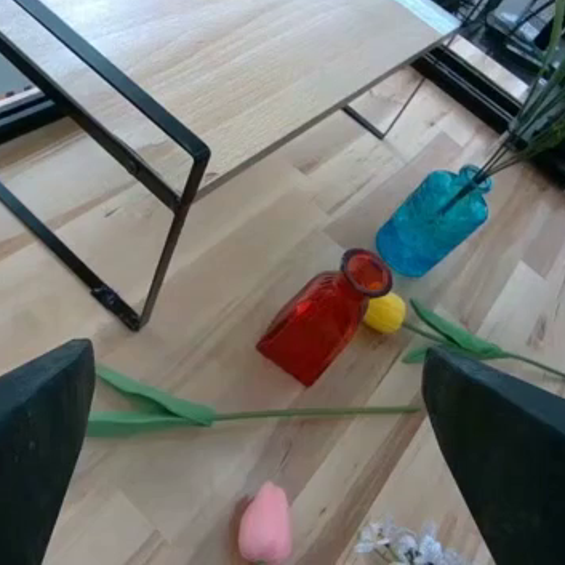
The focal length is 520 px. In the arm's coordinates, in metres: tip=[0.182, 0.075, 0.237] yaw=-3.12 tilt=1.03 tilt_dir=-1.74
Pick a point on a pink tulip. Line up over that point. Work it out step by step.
Pink tulip: at (264, 535)
Where the gripper would land: (109, 563)
Error right in the image: about 0.084 m
Error up in the image: about 0.014 m
Image right, in the arm's axes = (cos(yaw), sin(yaw)) = (cos(-3.12), sin(-3.12)) = (-1.000, -0.022)
Image up, in the arm's axes = (-sin(yaw), cos(yaw)) = (0.022, -1.000)
Move = error right * image right + error up * image up = 0.084 * (-1.000, -0.022) + 0.014 * (0.022, -1.000) = (-0.084, -0.016) m
Goal = tip + move = (0.182, 0.075) + (-0.084, -0.016) = (0.098, 0.059) m
Length of the move = sqrt((-0.084)^2 + (-0.016)^2) = 0.086 m
Already lined up (within 0.02 m)? 0.086 >= 0.02, so no
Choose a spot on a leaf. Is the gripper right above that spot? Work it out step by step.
Leaf: at (189, 410)
Where the gripper would land: (109, 563)
Error right in the image: about 0.039 m
Error up in the image: about 0.090 m
Image right, in the arm's axes = (cos(yaw), sin(yaw)) = (cos(-3.12), sin(-3.12)) = (-1.000, -0.022)
Image up, in the arm's axes = (-sin(yaw), cos(yaw)) = (0.022, -1.000)
Move = error right * image right + error up * image up = 0.039 * (-1.000, -0.022) + 0.090 * (0.022, -1.000) = (-0.037, -0.091) m
Goal = tip + move = (0.182, 0.075) + (-0.037, -0.091) = (0.145, -0.016) m
Length of the move = sqrt((-0.037)^2 + (-0.091)^2) = 0.098 m
Lined up (within 0.02 m)? 0.098 >= 0.02, so no
